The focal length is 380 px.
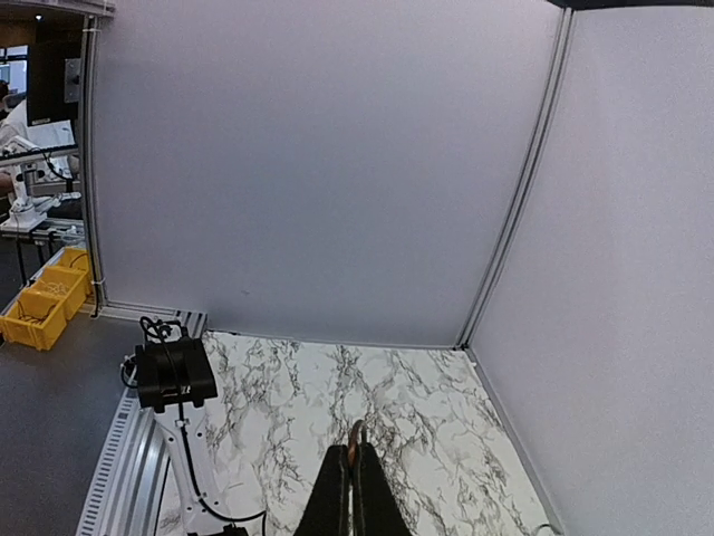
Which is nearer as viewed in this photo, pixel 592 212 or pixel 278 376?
pixel 592 212

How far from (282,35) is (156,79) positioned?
0.911 ft

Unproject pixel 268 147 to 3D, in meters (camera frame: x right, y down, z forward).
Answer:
(-0.168, -0.248, 0.779)

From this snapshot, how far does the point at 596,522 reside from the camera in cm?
48.1

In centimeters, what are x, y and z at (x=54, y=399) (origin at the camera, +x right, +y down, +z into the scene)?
(-59.5, 27.1, 59.1)

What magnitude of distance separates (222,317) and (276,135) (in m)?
0.488

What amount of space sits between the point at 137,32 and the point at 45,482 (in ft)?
2.848

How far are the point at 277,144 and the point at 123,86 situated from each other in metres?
0.369

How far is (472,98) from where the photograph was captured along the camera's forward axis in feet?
2.536

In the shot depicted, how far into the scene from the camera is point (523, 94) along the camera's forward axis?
2.548 feet

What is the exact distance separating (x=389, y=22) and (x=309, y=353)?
0.765 metres

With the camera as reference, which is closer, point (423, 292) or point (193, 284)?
point (193, 284)

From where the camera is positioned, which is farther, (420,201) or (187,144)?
(420,201)

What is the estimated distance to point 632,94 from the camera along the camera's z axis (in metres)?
0.528

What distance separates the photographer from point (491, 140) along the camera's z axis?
0.825m

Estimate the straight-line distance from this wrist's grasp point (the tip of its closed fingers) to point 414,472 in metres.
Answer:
0.667

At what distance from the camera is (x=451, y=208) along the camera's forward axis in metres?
0.898

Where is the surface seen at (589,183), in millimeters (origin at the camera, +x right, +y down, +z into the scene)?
(483, -163, 654)

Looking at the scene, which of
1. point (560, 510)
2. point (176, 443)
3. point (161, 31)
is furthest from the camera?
point (161, 31)

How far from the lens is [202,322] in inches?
36.73

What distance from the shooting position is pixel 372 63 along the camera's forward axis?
0.717 meters

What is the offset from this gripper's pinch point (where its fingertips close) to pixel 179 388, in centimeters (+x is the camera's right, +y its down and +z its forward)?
(-19.2, 8.7, 30.0)

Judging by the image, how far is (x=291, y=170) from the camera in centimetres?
80.8

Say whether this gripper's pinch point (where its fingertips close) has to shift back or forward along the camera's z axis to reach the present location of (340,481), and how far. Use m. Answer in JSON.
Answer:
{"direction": "back", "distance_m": 0.020}

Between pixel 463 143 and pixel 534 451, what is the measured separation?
0.707m

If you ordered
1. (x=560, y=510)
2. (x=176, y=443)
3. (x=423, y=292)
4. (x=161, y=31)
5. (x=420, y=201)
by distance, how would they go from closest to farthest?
1. (x=176, y=443)
2. (x=560, y=510)
3. (x=161, y=31)
4. (x=420, y=201)
5. (x=423, y=292)

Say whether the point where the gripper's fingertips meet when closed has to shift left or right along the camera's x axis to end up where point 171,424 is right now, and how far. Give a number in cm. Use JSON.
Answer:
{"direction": "left", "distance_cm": 19.7}
